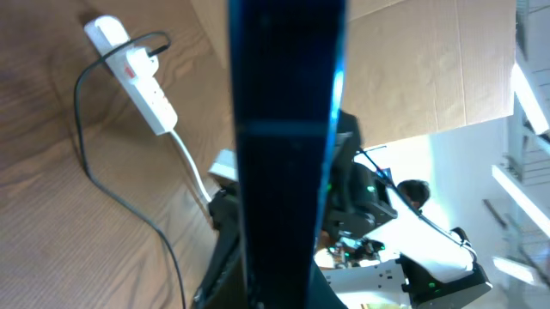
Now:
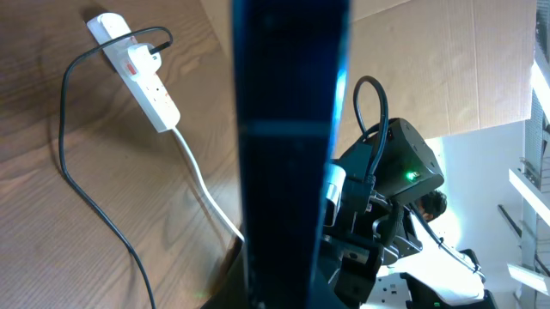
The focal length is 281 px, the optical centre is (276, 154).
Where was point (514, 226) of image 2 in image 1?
[499, 219]
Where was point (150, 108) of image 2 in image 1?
[149, 111]
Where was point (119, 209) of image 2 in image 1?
[122, 211]
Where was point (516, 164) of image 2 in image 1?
[498, 159]
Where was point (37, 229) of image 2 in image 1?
[43, 233]
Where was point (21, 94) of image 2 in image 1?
[23, 99]
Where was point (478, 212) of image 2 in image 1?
[464, 207]
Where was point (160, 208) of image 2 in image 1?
[161, 209]
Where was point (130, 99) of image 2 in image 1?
[128, 103]
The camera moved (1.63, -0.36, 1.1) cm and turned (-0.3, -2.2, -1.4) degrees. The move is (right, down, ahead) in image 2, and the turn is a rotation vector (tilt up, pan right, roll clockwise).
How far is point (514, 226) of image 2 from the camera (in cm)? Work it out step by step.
Same point in image 1: (499, 219)
Lens distortion: small
Without the rotation = (499, 219) rotated by (0.3, 2.2, 1.4) degrees = (515, 225)
Shift in x = 515 - 514 = 1 px, too small to triangulate
Depth: about 381.7 cm
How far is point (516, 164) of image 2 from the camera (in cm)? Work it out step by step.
Same point in image 1: (498, 159)
Lens distortion: small
Without the rotation = (498, 159) rotated by (0.3, 2.2, 1.4) degrees = (516, 163)
Shift in y = 163 - 164 = -1 px, too small to triangulate
Depth: about 343.7 cm
